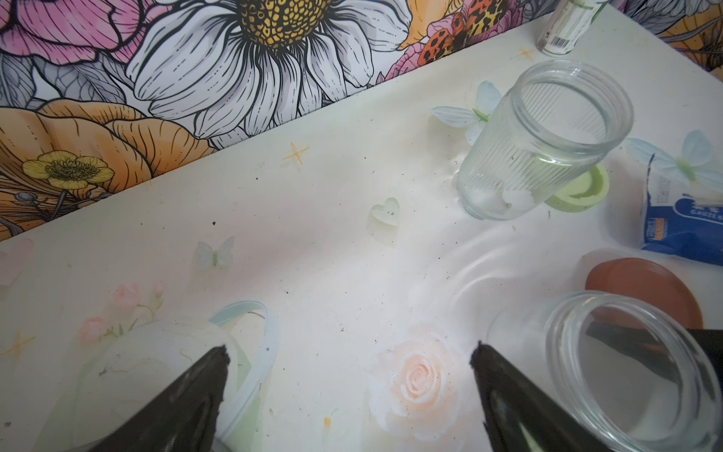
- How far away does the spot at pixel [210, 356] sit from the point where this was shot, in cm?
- Close to 8.5 centimeters.
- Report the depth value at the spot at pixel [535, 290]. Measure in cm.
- Its depth is about 25.9 centimeters.
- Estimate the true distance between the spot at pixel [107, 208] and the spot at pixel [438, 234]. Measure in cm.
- Around 38.8 centimeters.
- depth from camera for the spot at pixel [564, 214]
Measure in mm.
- Close to 290 millimeters.
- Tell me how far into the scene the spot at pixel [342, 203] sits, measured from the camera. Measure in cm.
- Somewhere near 30.2 centimeters.
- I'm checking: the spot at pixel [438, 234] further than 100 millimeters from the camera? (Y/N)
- Y
